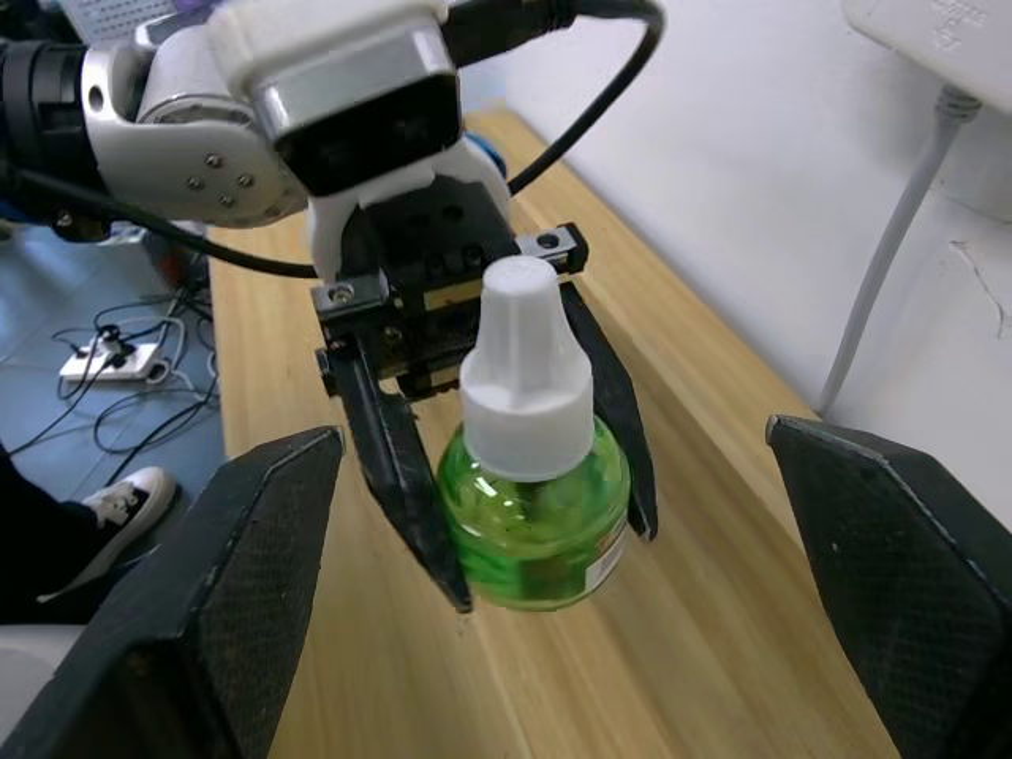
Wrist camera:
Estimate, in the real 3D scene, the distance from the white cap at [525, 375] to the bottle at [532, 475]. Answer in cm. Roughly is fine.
Approx. 2 centimeters
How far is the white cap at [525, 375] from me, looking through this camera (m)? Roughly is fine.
Approx. 0.10 meters
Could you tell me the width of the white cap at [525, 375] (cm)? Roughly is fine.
Approx. 2 centimeters
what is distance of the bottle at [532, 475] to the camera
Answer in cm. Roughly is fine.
Approx. 11 centimeters
